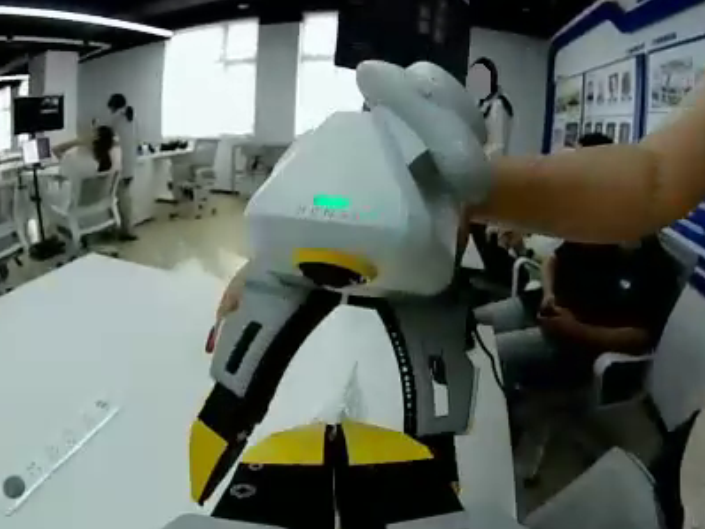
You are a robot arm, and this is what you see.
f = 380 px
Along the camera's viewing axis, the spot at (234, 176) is 473 cm out.
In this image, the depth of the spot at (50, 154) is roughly 262 cm.
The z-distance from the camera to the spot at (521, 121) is 406 cm.
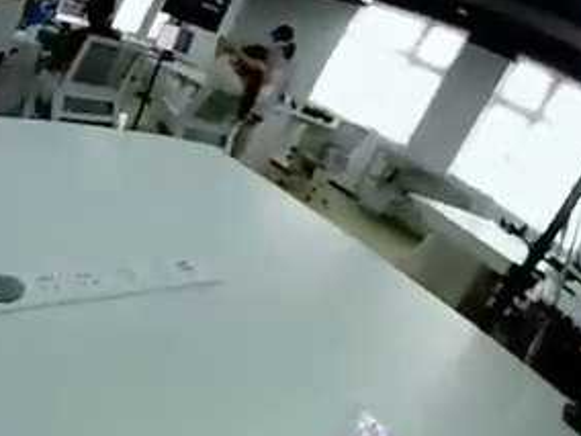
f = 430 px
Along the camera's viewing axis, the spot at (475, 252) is 202 cm out.
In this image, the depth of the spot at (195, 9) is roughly 328 cm.
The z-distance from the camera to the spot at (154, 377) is 30 cm.
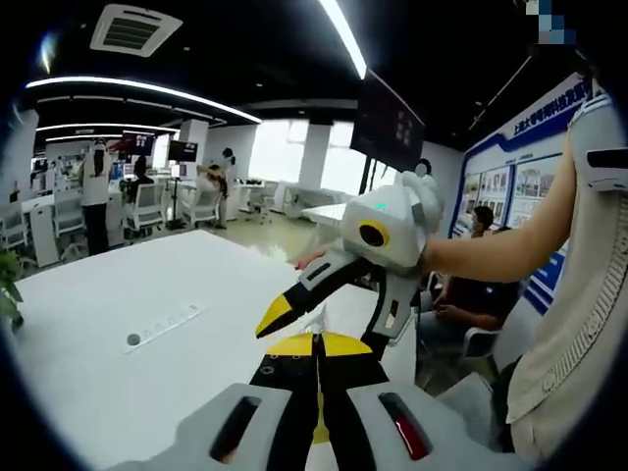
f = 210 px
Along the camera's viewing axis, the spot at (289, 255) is 301 cm out.
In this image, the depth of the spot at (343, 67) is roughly 242 cm.
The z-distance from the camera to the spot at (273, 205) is 499 cm.
